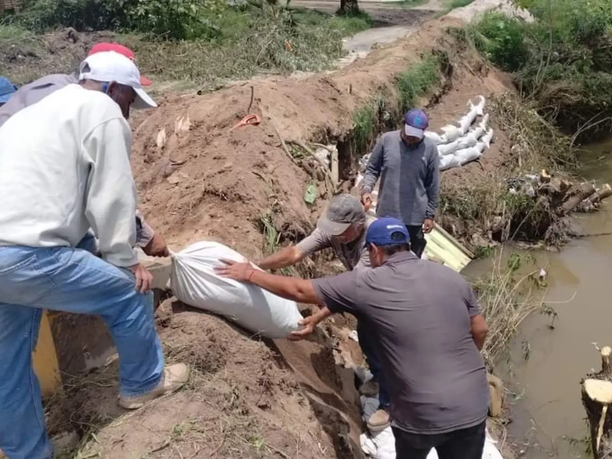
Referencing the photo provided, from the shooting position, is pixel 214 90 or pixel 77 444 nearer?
pixel 77 444

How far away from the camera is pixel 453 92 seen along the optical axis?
35.1 feet

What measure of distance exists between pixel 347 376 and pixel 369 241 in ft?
5.49

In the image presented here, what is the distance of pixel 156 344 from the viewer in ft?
9.71

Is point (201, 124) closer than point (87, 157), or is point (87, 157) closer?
point (87, 157)

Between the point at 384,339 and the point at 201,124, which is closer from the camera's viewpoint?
the point at 384,339

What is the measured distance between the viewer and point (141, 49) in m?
11.4

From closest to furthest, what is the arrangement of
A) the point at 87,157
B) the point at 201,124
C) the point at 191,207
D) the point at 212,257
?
the point at 87,157 → the point at 212,257 → the point at 191,207 → the point at 201,124

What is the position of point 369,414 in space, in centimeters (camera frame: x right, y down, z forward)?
(38, 109, 410)

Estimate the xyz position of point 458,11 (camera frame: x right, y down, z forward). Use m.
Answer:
(3.06, -4.38, 13.95)

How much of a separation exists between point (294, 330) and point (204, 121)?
120 inches

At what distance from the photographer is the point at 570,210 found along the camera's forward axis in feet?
28.4

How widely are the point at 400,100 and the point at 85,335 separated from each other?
633 centimetres

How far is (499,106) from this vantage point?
35.0ft

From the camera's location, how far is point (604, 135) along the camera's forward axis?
12701 millimetres

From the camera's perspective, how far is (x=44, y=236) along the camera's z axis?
2.42m

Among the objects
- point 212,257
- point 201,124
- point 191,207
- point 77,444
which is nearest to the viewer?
point 77,444

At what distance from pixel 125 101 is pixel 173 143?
3.55 meters

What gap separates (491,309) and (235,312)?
3349 mm

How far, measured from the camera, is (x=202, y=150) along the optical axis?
5.84m

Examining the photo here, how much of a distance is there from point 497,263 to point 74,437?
17.8 feet

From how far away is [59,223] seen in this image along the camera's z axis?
8.00 feet

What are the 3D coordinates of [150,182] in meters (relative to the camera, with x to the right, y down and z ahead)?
(-1.31, -0.40, 5.84)
